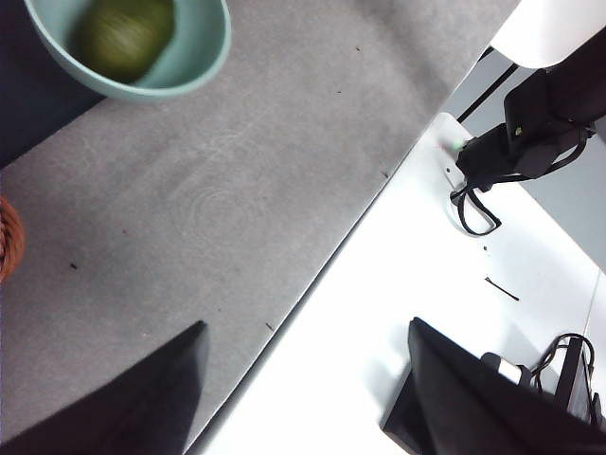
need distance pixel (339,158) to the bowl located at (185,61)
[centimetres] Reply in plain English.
Roughly 18.2 cm.
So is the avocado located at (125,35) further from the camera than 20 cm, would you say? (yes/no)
yes
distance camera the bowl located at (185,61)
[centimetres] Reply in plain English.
Close to 35.8 cm.
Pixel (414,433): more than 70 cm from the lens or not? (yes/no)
no
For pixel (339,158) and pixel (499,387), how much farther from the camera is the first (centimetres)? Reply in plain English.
Pixel (339,158) sits 37.9 cm further back.
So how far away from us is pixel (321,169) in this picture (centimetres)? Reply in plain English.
The depth is 44.7 cm.
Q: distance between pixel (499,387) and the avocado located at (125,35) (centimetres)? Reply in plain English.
About 33.8 cm apart.
